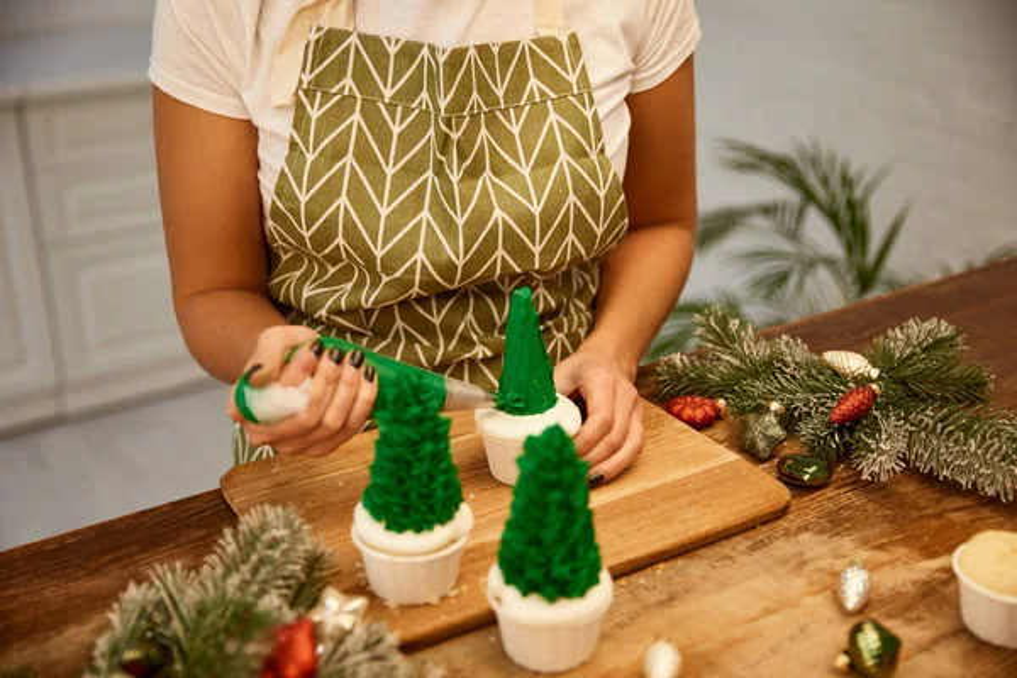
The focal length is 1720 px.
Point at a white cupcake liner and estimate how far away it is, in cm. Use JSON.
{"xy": [550, 629], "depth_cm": 116.0}
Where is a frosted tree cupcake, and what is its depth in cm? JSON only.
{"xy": [550, 561], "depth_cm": 116.0}
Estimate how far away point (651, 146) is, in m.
1.782
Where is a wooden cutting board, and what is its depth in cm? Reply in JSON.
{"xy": [622, 511], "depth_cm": 137.1}
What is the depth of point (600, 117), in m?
1.661
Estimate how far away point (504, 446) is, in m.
1.381
